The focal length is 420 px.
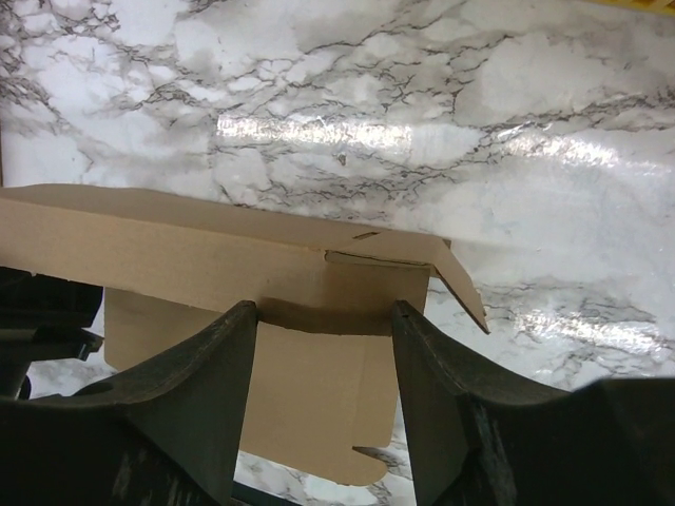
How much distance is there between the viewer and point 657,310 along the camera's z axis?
0.768 ft

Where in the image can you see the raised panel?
[212,254]

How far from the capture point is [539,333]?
255mm

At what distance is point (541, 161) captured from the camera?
0.237m

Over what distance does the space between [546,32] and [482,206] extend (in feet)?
0.328

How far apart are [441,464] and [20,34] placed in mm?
425

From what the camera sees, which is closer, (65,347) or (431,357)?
(431,357)

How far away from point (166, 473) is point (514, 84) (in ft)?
0.812

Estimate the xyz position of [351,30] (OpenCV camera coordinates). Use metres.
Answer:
(0.007, -0.139, 0.253)

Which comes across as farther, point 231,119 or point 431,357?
point 231,119

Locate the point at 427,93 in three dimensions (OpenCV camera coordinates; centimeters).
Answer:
(5.2, -9.7, 24.8)

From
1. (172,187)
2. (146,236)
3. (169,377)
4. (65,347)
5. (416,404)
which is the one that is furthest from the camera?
(172,187)

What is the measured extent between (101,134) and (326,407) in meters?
0.271

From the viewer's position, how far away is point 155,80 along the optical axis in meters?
0.298

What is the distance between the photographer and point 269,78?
0.274m

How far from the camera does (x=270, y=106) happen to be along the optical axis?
0.277m

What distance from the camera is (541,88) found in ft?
0.755

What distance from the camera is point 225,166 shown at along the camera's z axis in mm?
295
